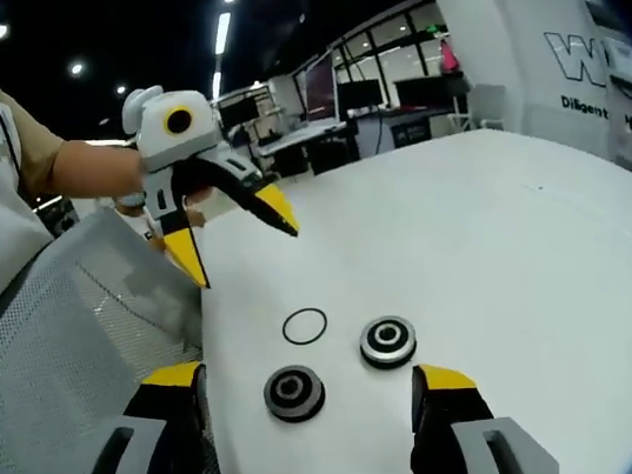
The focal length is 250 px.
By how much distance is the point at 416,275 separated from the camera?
0.243 meters

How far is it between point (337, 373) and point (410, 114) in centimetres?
210.7

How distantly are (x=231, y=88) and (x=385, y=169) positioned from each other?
470.9 cm

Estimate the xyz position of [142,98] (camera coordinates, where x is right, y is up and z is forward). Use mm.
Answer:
(-162, 134, 166)

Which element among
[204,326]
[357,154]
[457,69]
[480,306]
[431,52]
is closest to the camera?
[480,306]

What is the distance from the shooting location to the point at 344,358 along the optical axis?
183 mm

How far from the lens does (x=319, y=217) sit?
0.426 meters

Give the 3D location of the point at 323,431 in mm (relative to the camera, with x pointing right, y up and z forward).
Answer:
(6, -131, 131)

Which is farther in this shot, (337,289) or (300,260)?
(300,260)

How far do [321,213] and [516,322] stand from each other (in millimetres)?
343

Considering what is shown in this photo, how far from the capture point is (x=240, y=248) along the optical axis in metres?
0.397

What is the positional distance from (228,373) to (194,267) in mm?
101

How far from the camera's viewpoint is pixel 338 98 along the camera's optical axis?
63.0 cm

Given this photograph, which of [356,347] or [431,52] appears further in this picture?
[431,52]

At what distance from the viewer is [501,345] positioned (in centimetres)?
14.2

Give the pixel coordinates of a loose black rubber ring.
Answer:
(306, 326)

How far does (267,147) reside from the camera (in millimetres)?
766

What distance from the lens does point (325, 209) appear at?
442 millimetres
